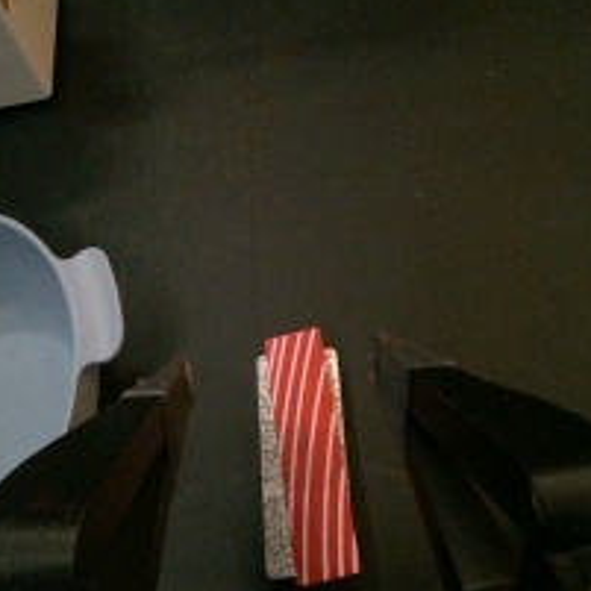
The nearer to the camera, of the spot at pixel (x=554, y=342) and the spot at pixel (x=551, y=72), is the spot at pixel (x=554, y=342).
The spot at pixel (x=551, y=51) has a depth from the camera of 244 mm.
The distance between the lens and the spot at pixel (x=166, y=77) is 247 mm.
